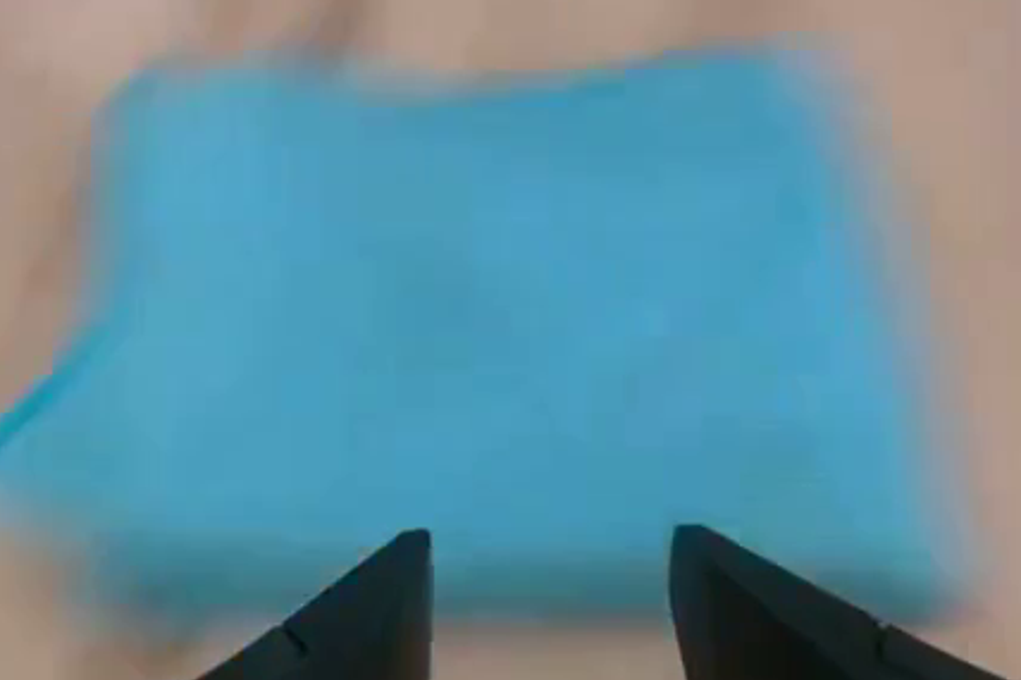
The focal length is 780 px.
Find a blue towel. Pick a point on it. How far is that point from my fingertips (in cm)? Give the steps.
Where the fingertips would meet: at (550, 559), depth ≈ 10.9 cm
Blue towel: at (490, 316), depth ≈ 20.0 cm
Forward = object depth - fingertip depth = 20.0 - 10.9 = 9.1 cm
Right of the fingertips ≈ -0.7 cm
Down from the fingertips ≈ -4.7 cm
Distance = √(forward² + right² + down²) = √(9.1² + (-0.7)² + (-4.7)²) = 10.3 cm
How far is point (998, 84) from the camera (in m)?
0.234
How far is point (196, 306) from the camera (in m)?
0.205
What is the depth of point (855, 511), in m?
0.171
